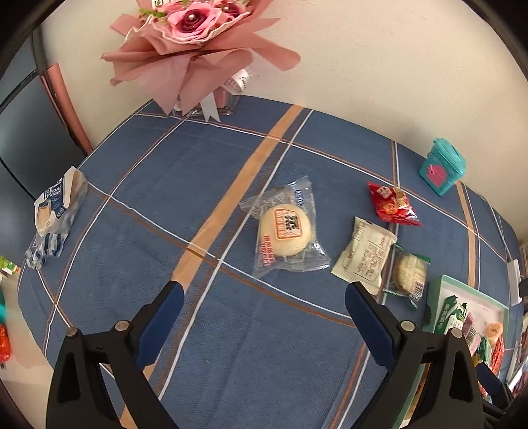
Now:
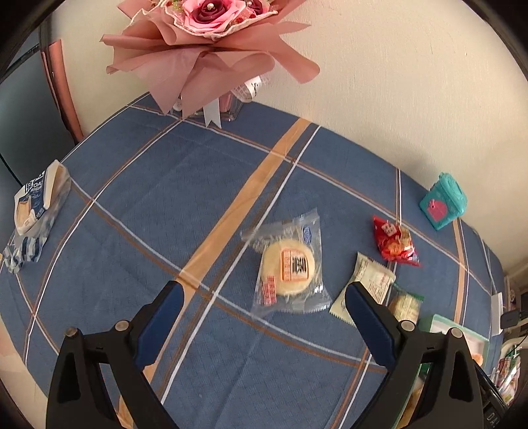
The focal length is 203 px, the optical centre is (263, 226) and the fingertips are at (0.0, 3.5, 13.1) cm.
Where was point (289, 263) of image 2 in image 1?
[282, 222]
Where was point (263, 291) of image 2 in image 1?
[262, 252]
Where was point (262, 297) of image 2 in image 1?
[262, 258]
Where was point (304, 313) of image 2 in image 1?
[304, 271]
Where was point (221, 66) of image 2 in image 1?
[210, 66]
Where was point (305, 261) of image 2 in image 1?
[297, 219]
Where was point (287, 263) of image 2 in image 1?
[281, 221]
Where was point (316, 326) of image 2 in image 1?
[318, 286]
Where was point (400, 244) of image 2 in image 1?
[395, 203]
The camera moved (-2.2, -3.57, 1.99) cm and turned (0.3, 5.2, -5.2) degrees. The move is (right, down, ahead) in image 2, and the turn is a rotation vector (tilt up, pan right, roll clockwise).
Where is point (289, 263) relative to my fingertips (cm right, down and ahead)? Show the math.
Match in image 1: (282, 222)
Lens distortion: small
With the camera's turn undone = (282, 222) rotated by (-0.3, -5.2, 5.2) degrees = (264, 224)
Parallax in y = 224 − 263 = -39 px
Pixels from centre = 224 − 226 = -2 px
Depth = (focal length × move down − pixels from centre × move ahead) / parallax = (203 × (-3.57) − (-2) × 1.99) / (-39) = (-724.71 − (-3.98)) / (-39) = -720.73 / (-39) = 18.5 cm
Right of the camera = (x − centre x) × depth / focal length = (289 − 263) × 18.5 / 203 = 2.4 cm
Down from the camera = (y − centre y) × depth / focal length = (263 − 226) × 18.5 / 203 = 3.4 cm
Offset = (right, down, depth) − fingertips = (2.4, 3.4, 18.5) − (0.0, 3.5, 13.1) = (2.4, -0.1, 5.4) cm
Is that point where the fingertips would close? no
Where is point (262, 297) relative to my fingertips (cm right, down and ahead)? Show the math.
Match in image 1: (262, 258)
Lens distortion: too large to triangulate
Estimated depth ≈ 18.1 cm
Right of the camera ≈ 0.0 cm
Down from the camera ≈ 6.6 cm
Offset = (right, down, depth) − fingertips = (0.0, 6.6, 18.1) − (0.0, 3.5, 13.1) = (0.0, 3.1, 5.0) cm
Is that point where the fingertips would close? no
